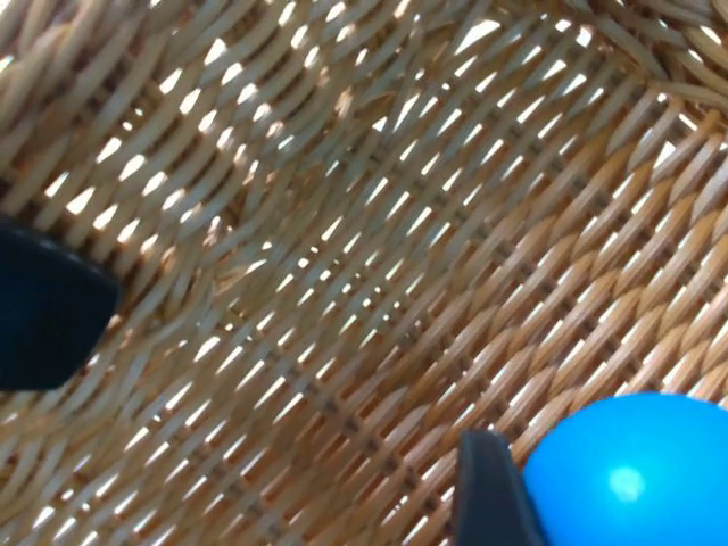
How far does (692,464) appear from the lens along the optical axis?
91 millimetres

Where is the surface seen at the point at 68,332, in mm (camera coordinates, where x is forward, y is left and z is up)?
(115, 48, -7)

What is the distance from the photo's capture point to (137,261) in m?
0.124

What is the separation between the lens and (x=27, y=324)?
0.110 meters

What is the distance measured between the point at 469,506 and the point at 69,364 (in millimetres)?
71

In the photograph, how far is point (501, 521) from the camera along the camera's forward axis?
3.42 inches

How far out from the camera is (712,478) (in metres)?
0.090

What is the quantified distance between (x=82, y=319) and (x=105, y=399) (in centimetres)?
3.2

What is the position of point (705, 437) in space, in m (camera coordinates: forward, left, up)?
(0.094, -0.046, -0.019)

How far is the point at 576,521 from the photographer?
93mm

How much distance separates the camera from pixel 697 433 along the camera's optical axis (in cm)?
9.4

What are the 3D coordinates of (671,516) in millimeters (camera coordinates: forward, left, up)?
(89, -39, -29)

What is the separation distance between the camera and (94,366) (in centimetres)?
13.5

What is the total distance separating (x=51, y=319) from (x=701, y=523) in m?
0.099

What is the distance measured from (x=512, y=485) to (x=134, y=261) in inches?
2.91

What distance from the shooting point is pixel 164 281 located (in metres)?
0.129
